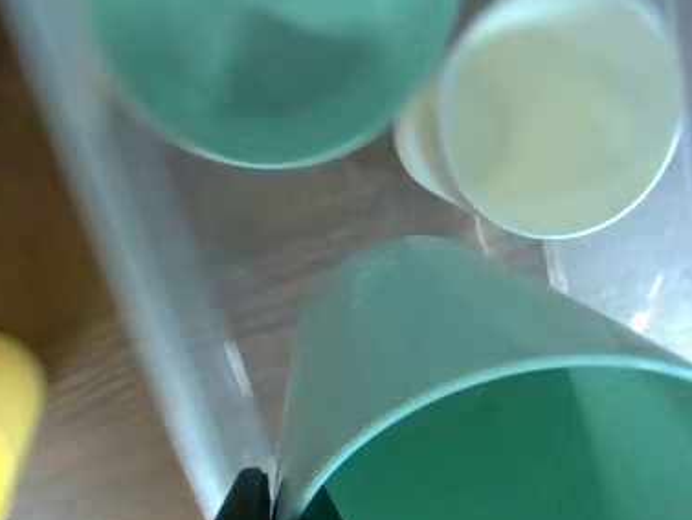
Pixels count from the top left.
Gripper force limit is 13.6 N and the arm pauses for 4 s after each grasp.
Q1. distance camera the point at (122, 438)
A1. 27.6 centimetres

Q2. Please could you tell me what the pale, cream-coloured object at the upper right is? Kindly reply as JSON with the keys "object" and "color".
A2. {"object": "cup", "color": "cream"}

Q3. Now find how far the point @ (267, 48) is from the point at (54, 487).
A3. 22.8 centimetres

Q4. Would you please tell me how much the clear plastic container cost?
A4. I'm sorry, but I can't tell its price from the photo.

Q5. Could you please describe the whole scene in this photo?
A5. The photo looks down at some green cups and a pale, cream-coloured cup in or over a clear plastic container. Beneath it is a brown, wood-like surface, and part of something yellow shows at the left edge. The picture is rather blurry, and a dark gripper tip appears at the bottom.

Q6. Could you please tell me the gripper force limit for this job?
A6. It is 13.6 N.

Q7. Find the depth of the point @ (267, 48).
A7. 24.2 centimetres

